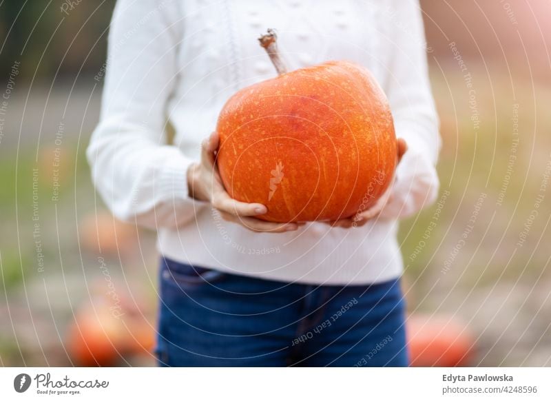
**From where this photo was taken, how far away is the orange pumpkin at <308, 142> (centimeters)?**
121.1 centimeters

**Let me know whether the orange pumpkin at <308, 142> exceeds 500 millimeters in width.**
nope

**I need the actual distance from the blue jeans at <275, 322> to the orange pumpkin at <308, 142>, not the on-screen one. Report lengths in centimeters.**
28.9 centimeters

